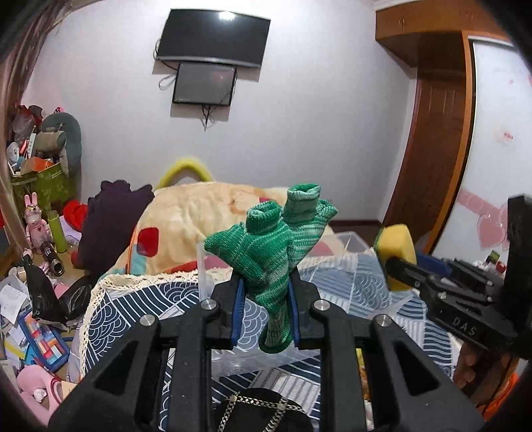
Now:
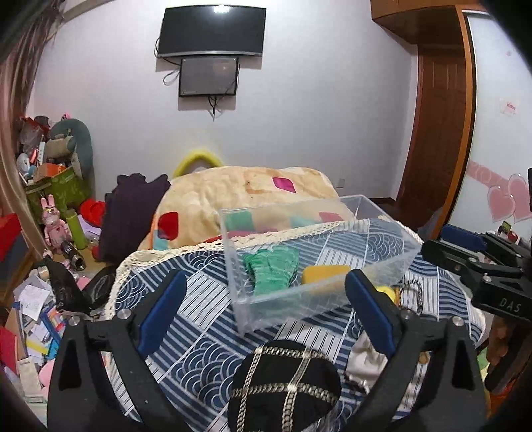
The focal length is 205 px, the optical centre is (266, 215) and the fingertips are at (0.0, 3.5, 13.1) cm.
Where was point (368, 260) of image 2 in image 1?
[353, 302]
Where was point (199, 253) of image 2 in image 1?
[176, 284]
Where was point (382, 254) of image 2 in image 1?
[368, 296]
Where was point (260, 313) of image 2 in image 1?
[236, 358]
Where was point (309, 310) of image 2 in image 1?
[287, 357]
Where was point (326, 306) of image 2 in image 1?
[305, 353]
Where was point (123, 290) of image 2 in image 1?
[97, 316]
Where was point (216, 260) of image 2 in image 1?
[193, 294]
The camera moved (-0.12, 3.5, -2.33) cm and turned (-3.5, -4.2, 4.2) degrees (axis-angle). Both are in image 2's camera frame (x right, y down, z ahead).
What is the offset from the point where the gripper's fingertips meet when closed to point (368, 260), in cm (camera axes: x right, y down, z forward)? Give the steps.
Same point in image 1: (353, 302)
Lens distortion: too large to triangulate
Estimated depth ≈ 30.2 cm
Right of the camera ≈ 16.7 cm
Down from the camera ≈ 7.4 cm
Offset = (right, down, depth) − fingertips = (16.7, 7.4, 30.2) − (0.0, 3.5, 13.1) = (16.7, 3.9, 17.1) cm
Between the fingers? no
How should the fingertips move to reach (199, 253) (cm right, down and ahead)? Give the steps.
Same point in image 1: (176, 284)
Lens distortion: too large to triangulate
Estimated depth ≈ 32.1 cm
Right of the camera ≈ -11.0 cm
Down from the camera ≈ 6.3 cm
Offset = (right, down, depth) − fingertips = (-11.0, 6.3, 32.1) − (0.0, 3.5, 13.1) = (-11.0, 2.8, 19.0) cm
Between the fingers? no
